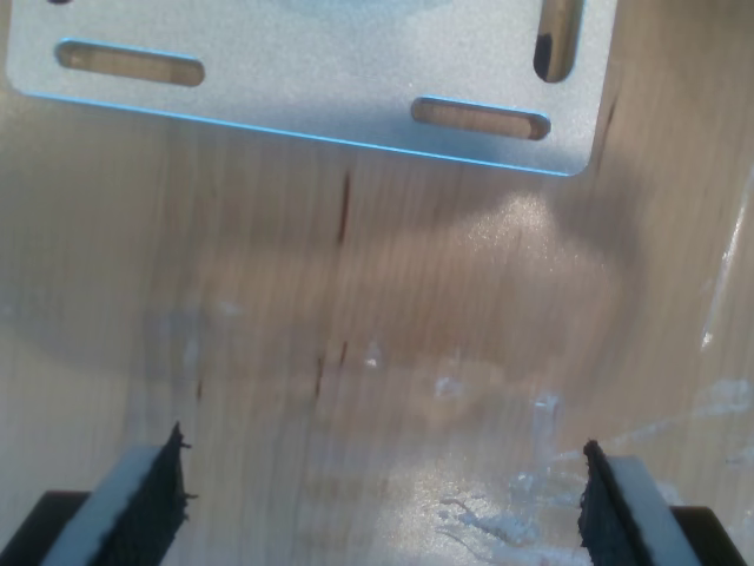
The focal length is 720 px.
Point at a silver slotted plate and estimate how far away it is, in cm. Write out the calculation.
Position in the image: (328, 70)
Edge pixels: (17, 87), (601, 87)
Apparent size = 601 - 17 = 584 px
Actual size ~ 12.7 cm
Distance = focal length * actual size / apparent size = 720 * 12.7 / 584 = 15.7 cm
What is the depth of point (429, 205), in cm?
16.7
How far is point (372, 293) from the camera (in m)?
0.169
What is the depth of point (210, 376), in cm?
17.0
